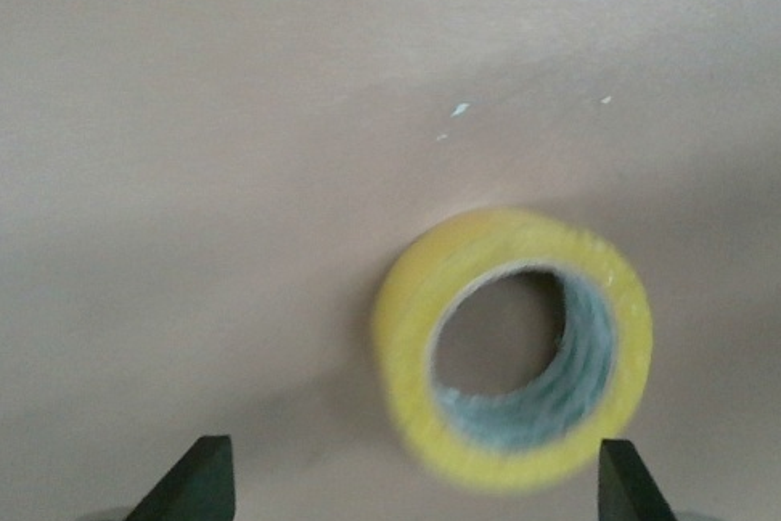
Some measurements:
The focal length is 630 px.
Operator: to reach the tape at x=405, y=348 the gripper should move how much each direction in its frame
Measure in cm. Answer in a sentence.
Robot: Measured from the fingertips in the gripper frame, the tape at x=405, y=348 lies 0.7 cm to the left, 1.8 cm up and 6.1 cm forward.
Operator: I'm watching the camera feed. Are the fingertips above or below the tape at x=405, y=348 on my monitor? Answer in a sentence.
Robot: In the photo, the fingertips are below the tape at x=405, y=348.
